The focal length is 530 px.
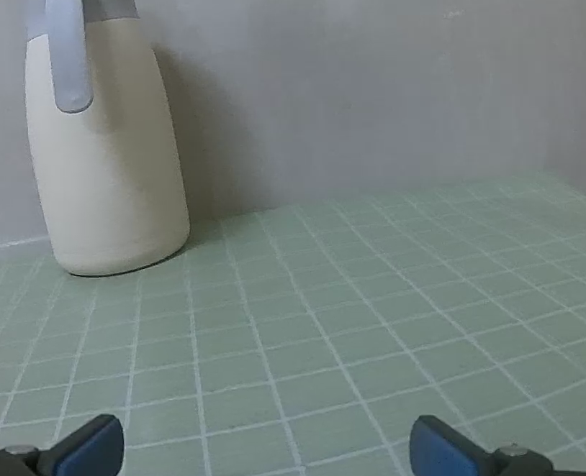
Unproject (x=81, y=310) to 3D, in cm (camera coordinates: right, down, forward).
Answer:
(-15.2, 5.0, 36.4)

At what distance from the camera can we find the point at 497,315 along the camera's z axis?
295mm

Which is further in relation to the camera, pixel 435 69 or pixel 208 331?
pixel 435 69

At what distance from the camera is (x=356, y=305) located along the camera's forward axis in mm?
329

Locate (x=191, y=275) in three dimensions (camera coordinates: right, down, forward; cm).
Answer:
(-7.7, 2.8, 40.6)

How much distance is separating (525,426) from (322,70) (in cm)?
42.7

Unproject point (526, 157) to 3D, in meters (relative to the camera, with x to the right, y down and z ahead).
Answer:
(0.283, -0.103, 0.607)

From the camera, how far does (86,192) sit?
399 millimetres

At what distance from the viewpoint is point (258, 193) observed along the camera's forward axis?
0.561m

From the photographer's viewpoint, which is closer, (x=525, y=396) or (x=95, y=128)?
(x=525, y=396)

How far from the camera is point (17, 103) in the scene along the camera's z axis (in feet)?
1.613

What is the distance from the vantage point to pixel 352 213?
1.674 ft

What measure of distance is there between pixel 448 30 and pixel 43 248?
19.71 inches

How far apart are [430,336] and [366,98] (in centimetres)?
33.8

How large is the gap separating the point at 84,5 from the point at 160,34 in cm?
14.3

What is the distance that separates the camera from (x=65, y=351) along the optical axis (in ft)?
1.015

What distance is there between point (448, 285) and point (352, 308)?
0.228 ft

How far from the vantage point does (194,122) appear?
531 mm

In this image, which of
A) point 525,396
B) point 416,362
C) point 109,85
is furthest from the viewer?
point 109,85

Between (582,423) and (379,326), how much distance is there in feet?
0.435

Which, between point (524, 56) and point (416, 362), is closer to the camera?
point (416, 362)

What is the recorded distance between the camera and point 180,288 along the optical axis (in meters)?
0.383

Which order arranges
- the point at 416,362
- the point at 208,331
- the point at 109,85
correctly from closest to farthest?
the point at 416,362, the point at 208,331, the point at 109,85
